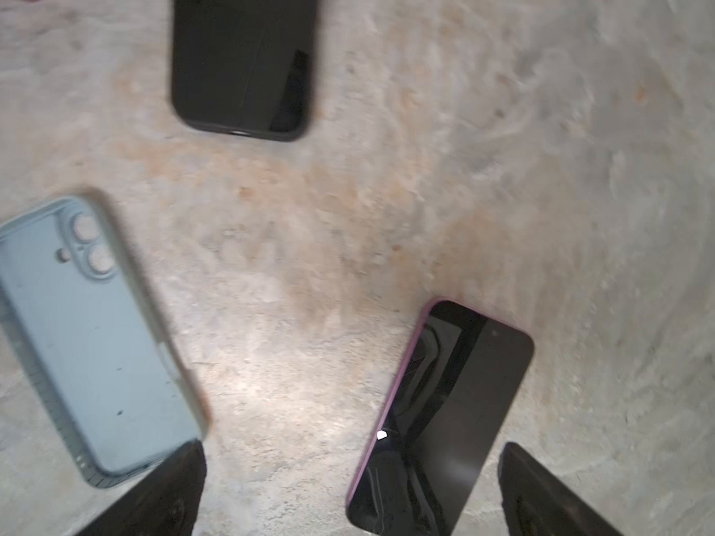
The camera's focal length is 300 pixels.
- depth to point (616, 464): 20.4 cm
- depth to point (174, 161): 16.8 cm
- depth to point (169, 138): 16.7 cm
